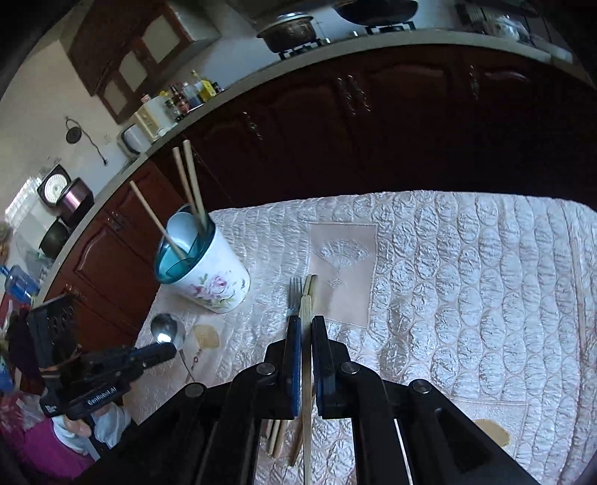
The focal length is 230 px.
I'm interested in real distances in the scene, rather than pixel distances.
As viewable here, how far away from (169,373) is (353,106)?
87.6 cm

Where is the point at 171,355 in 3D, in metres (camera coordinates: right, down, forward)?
(-0.132, 0.092, 0.196)

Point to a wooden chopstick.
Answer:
[306, 373]

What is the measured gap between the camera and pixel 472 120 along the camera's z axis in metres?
0.48

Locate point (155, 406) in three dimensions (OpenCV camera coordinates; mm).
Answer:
(-243, 237, 275)

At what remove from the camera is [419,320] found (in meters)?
0.22

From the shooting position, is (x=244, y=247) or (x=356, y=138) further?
(x=356, y=138)

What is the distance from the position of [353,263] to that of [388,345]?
0.12m

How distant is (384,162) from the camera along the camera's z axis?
77.3 cm

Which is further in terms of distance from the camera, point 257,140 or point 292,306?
point 257,140

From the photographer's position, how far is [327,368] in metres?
0.08

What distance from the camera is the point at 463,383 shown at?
158mm

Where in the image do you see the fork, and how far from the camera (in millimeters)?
(294,291), 314 millimeters

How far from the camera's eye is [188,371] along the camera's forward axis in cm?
29.9

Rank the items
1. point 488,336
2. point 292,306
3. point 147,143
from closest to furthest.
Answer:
1. point 488,336
2. point 292,306
3. point 147,143

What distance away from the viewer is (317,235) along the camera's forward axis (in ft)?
1.06

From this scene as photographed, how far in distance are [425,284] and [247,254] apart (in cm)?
28.6

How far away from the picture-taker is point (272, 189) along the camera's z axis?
3.542 ft

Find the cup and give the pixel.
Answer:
(209, 276)

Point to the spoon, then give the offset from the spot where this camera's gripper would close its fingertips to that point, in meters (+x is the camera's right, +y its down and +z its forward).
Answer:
(164, 328), offset (-0.142, 0.029, 0.074)

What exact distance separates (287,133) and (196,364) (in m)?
0.83
